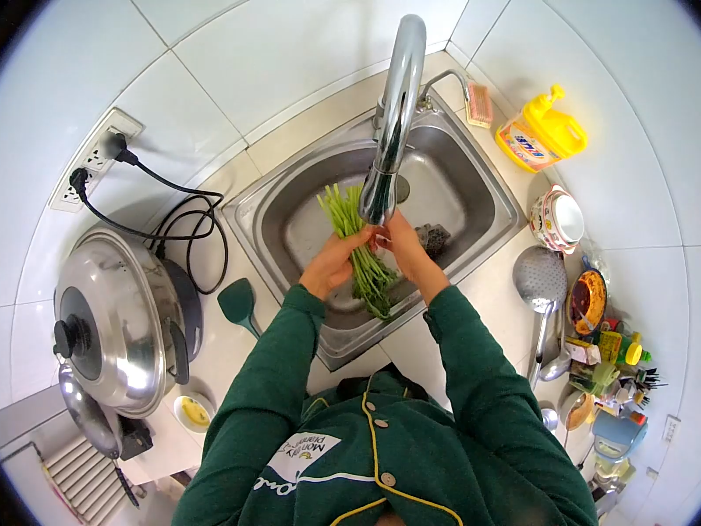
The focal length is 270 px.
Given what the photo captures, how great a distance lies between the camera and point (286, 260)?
68.4 centimetres

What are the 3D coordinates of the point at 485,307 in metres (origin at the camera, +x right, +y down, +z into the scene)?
(0.303, 0.100, 0.549)

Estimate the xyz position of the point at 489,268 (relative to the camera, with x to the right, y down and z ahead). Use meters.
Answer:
(0.309, 0.011, 0.546)

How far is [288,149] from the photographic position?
532 mm

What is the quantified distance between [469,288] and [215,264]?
0.55 m

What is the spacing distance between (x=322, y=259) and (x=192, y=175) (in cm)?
35.2

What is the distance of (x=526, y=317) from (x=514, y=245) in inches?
7.03

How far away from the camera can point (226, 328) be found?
0.63m

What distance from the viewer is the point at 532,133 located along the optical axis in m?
0.41

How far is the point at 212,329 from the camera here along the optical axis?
0.58 meters

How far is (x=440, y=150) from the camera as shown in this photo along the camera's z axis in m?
0.60

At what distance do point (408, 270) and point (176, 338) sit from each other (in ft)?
1.17

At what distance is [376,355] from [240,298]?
307 mm

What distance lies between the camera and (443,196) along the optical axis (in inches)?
27.60

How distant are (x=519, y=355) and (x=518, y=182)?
1.412 feet

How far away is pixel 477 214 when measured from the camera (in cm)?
62.7

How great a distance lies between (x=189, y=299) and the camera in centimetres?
50.8

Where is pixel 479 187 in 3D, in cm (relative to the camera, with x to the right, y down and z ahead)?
(30.7, -18.3, 57.5)
